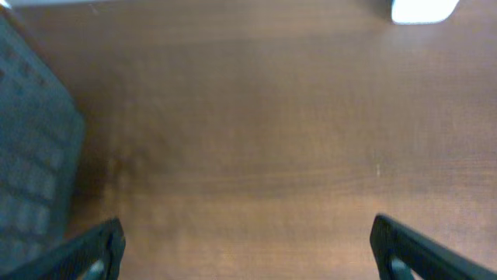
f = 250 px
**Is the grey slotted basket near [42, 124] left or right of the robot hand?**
left

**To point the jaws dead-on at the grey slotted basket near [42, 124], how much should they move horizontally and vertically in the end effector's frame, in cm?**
23.1 centimetres left and 3.4 centimetres down

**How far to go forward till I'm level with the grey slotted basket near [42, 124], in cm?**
about 18.7 centimetres

